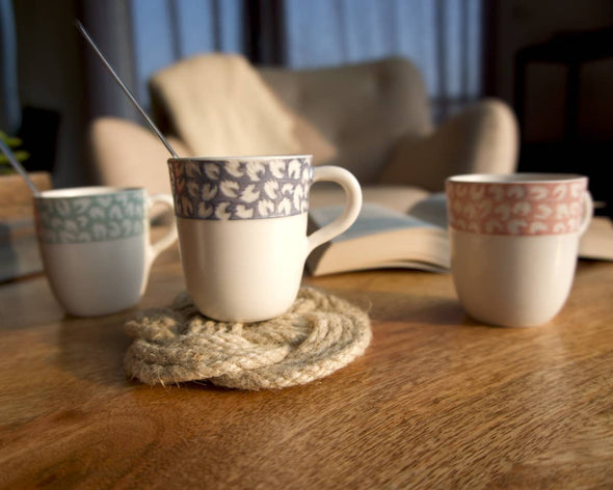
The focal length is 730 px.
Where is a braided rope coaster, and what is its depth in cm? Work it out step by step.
Position in the image: (246, 345)
Opposite edges: (126, 353), (371, 334)
Span in the image = √((371 - 126)² + (353 - 334)²) = 246 px
Physical span ≈ 14.2 cm
Distance = focal length × physical span / span in the image = 730 × 14.2 / 246 = 42.1 cm
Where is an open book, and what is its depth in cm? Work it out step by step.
Position in the image: (383, 239)
Opposite edges: (311, 252), (446, 233)
Span in the image = √((446 - 311)² + (252 - 233)²) = 136 px
Physical span ≈ 11.9 cm
Distance = focal length × physical span / span in the image = 730 × 11.9 / 136 = 63.9 cm
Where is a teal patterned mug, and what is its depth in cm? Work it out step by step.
Position in the image: (98, 245)
Opposite edges: (85, 316), (108, 187)
Span in the image = √((108 - 85)² + (316 - 187)²) = 131 px
Physical span ≈ 9.5 cm
Distance = focal length × physical span / span in the image = 730 × 9.5 / 131 = 52.9 cm
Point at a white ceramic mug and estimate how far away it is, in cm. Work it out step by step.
Position in the image: (249, 229)
Opposite edges: (195, 304), (308, 155)
Span in the image = √((308 - 195)² + (304 - 155)²) = 187 px
Physical span ≈ 11.2 cm
Distance = focal length × physical span / span in the image = 730 × 11.2 / 187 = 43.7 cm
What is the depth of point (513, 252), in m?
0.465
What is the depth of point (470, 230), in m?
0.480
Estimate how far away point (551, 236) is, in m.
0.462
